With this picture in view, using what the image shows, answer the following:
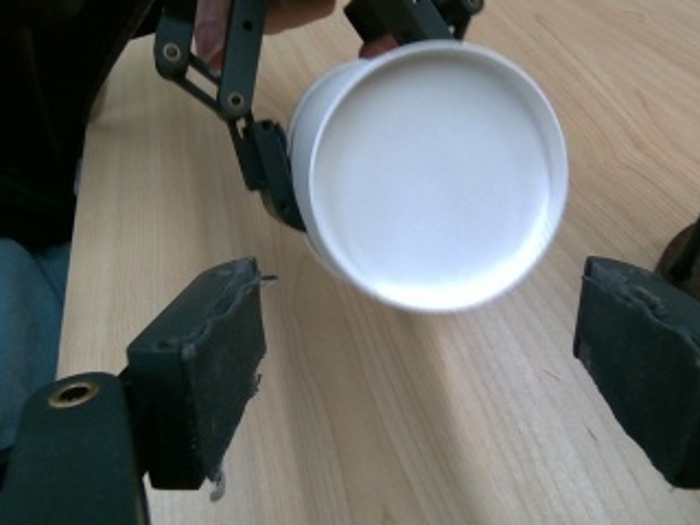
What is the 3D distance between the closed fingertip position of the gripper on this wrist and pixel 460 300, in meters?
0.025

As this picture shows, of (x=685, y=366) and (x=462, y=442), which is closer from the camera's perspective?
(x=685, y=366)

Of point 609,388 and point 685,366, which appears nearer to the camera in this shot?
point 685,366

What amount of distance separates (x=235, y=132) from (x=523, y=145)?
0.308 ft

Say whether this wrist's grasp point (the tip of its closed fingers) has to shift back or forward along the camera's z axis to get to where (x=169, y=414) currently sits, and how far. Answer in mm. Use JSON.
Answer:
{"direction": "back", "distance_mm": 42}

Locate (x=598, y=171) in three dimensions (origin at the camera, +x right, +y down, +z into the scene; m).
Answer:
(0.133, -0.049, 0.245)

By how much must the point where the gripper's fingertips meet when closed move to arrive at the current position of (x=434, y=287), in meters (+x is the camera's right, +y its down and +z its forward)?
(0.008, -0.001, 0.022)

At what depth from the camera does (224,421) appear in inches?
3.15

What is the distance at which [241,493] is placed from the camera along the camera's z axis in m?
0.180

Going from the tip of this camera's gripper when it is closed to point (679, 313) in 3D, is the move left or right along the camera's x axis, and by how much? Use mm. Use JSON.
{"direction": "right", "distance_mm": 36}

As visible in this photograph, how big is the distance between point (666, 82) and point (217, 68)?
0.274m

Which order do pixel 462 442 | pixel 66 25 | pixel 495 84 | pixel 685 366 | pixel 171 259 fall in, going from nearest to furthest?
pixel 685 366
pixel 495 84
pixel 462 442
pixel 171 259
pixel 66 25

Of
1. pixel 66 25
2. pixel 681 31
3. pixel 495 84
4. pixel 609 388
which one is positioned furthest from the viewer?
pixel 66 25

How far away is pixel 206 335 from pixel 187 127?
304 mm

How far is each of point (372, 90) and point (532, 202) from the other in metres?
0.054

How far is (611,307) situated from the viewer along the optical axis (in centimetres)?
8.5

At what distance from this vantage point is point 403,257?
0.132m

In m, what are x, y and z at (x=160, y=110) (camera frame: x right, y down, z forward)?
(-0.141, -0.114, 0.364)

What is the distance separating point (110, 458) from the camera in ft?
0.180

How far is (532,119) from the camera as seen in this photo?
0.125 metres

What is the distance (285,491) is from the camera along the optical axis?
0.178m

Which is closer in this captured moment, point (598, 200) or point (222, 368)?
point (222, 368)

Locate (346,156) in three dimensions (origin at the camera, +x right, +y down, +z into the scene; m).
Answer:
(-0.001, -0.028, 0.125)

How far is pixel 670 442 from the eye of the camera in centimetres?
6.9

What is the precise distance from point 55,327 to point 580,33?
38.3 cm

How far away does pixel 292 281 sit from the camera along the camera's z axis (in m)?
0.238

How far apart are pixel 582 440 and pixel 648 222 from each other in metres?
0.117
